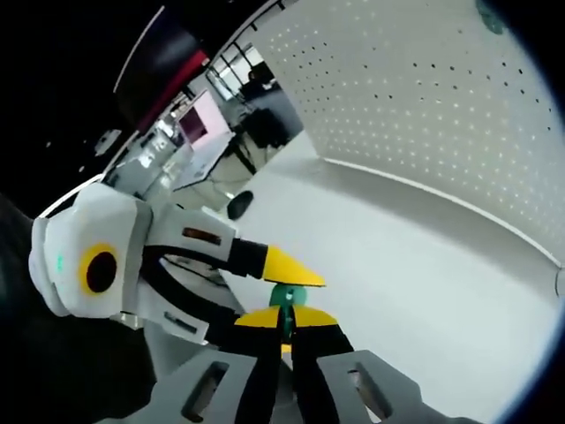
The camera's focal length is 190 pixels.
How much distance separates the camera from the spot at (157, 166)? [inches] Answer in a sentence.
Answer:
From where the picture was taken, the spot at (157, 166) is about 168.7 inches away.
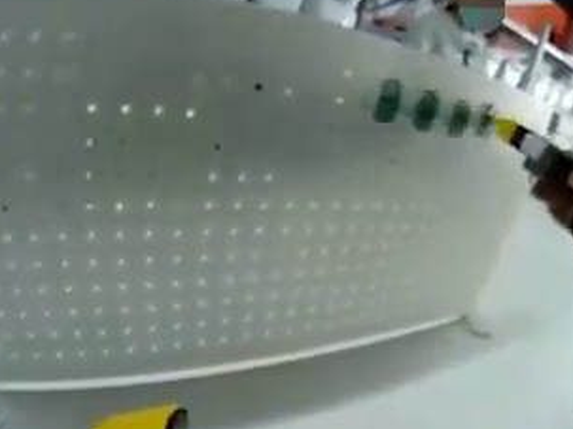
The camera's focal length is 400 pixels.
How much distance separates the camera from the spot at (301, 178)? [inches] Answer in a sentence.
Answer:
From where the picture was taken, the spot at (301, 178) is about 14.3 inches away.
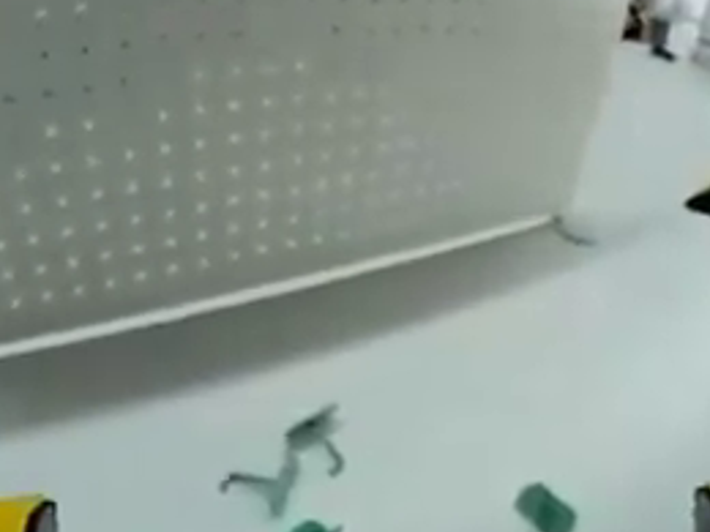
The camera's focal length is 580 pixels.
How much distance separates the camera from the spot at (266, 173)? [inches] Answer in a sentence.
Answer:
From where the picture was taken, the spot at (266, 173) is about 17.0 inches away.
